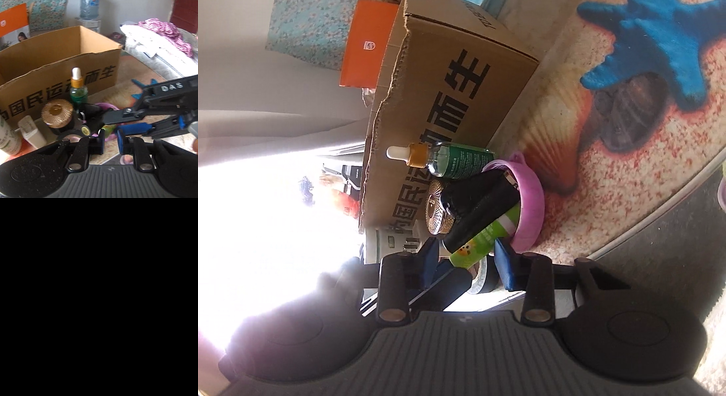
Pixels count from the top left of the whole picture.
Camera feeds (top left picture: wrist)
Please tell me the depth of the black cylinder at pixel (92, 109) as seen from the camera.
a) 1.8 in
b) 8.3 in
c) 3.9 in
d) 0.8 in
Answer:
b)
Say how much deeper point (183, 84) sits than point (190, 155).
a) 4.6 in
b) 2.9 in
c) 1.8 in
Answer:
c)
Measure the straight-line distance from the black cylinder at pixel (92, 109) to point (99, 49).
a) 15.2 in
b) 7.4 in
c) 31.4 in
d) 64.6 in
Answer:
b)
